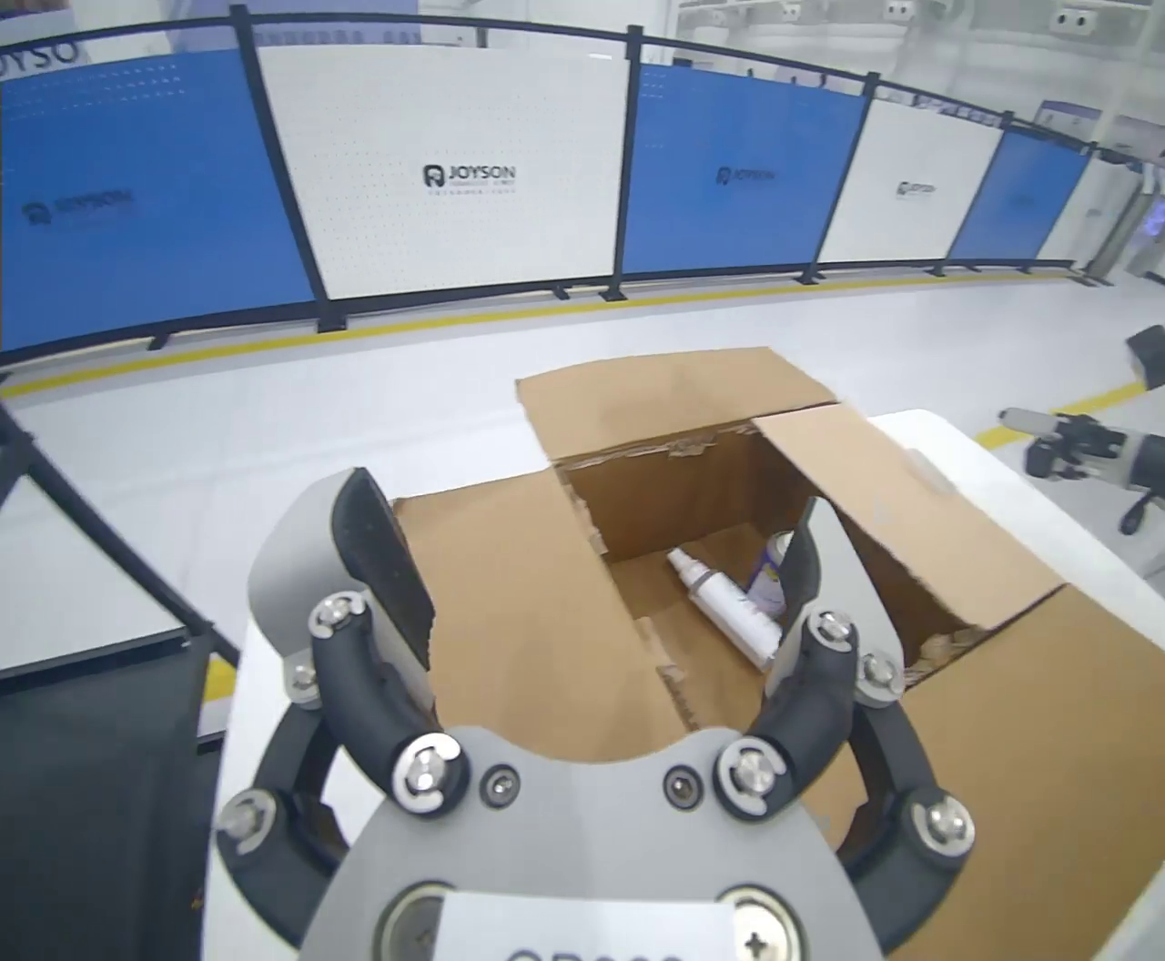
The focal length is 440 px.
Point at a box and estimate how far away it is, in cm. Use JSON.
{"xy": [568, 639], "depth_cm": 23.6}
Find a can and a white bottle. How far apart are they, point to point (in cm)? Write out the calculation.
Can: pixel (766, 591), depth: about 38.2 cm
White bottle: pixel (714, 591), depth: about 39.4 cm
Difference across the image: about 4.3 cm
Depth difference = 39.4 - 38.2 = 1.2 cm
Distance = sqrt(difference across the image^2 + depth difference^2) = sqrt(4.3^2 + 1.2^2) = 4.5 cm
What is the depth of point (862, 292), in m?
2.763
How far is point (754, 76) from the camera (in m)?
1.939
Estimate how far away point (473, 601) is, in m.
0.240
